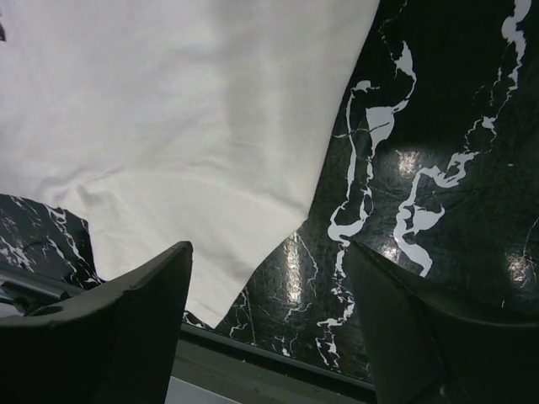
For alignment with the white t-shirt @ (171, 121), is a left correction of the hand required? yes
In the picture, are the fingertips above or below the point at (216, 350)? above
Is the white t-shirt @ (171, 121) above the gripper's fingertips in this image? yes
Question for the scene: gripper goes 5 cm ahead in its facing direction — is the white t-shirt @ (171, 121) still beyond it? yes
